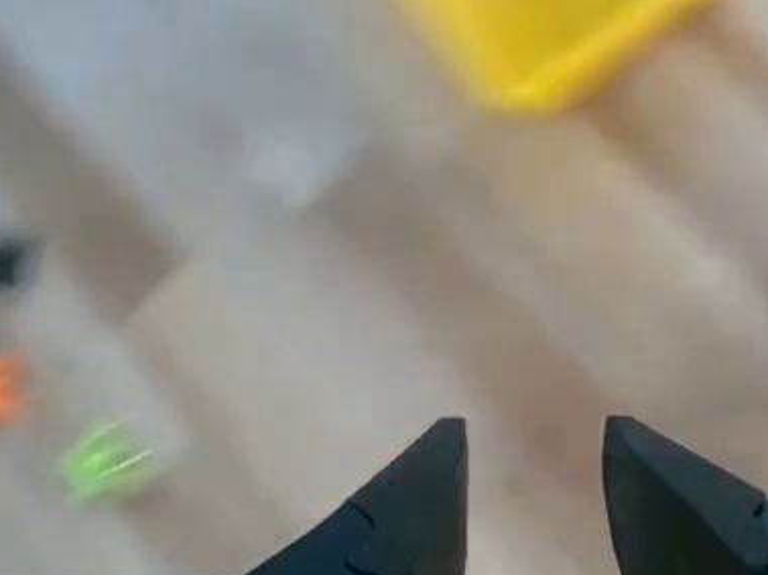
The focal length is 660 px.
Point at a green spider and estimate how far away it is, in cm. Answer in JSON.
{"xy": [106, 466], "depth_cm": 24.3}
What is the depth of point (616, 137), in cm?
22.2
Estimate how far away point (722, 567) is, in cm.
6.6
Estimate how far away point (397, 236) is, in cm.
23.1
